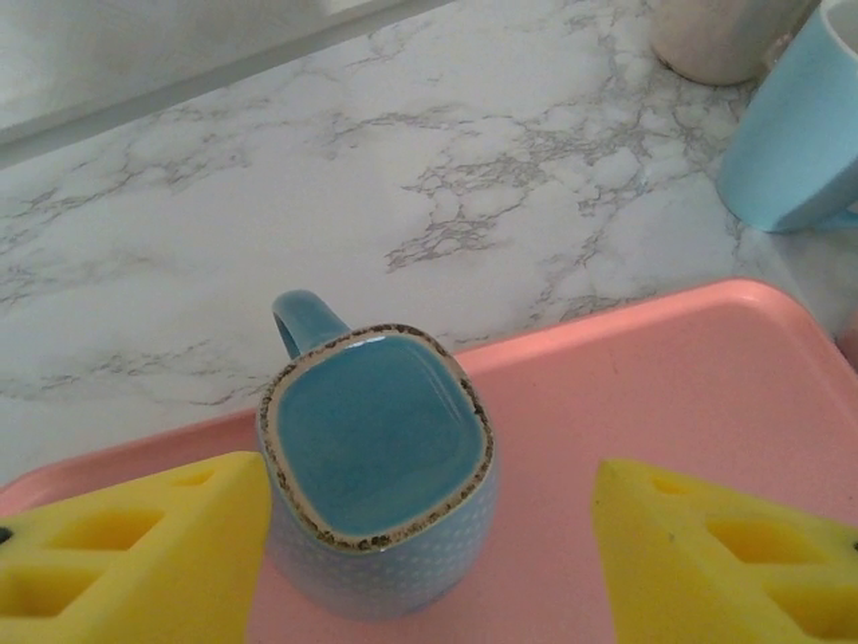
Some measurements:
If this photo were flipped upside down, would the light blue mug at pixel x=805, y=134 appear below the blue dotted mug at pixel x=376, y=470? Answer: yes
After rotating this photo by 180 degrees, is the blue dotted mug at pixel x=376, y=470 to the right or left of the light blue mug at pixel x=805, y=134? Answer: right
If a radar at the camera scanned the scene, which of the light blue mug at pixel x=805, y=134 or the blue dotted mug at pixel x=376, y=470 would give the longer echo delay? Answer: the light blue mug
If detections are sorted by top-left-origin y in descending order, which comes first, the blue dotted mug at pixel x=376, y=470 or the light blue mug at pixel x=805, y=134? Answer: the blue dotted mug
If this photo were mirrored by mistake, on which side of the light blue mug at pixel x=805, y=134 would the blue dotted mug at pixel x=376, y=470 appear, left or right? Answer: right
